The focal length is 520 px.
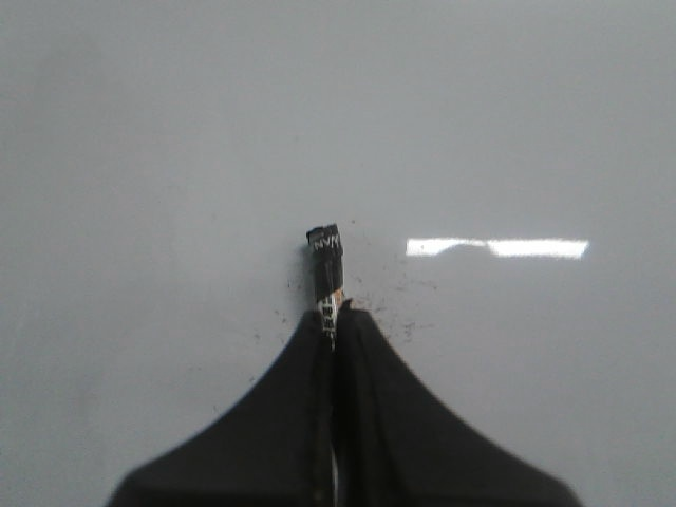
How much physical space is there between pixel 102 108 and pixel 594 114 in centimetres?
32.9

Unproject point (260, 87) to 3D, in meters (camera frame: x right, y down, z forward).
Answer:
(-0.054, -0.097, 0.354)

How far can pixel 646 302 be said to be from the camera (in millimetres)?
331

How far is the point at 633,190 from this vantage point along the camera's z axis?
33.7cm

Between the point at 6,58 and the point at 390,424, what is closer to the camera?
the point at 390,424

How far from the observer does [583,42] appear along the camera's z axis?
13.66 inches

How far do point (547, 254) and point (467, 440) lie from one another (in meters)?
0.295

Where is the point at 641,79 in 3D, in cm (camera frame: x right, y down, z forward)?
(19.8, -9.8, 34.2)

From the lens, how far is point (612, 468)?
0.326 metres

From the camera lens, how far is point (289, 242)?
0.344 m

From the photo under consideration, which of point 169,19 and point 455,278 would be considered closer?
point 455,278

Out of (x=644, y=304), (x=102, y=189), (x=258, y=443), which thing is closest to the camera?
(x=258, y=443)

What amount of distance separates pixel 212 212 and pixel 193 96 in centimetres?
8.1

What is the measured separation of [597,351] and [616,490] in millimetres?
86

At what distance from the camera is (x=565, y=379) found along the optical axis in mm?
331

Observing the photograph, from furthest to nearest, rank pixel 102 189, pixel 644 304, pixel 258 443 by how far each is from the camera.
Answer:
pixel 102 189
pixel 644 304
pixel 258 443

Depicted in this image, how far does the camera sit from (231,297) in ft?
1.124

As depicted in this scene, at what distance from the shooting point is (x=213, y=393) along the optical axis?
338 mm

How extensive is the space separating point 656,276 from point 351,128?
0.217m

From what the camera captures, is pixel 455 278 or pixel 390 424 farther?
pixel 455 278

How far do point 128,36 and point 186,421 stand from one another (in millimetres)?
264

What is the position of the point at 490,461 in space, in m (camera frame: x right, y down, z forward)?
(0.018, 0.027, 0.061)

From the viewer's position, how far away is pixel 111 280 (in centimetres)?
34.7
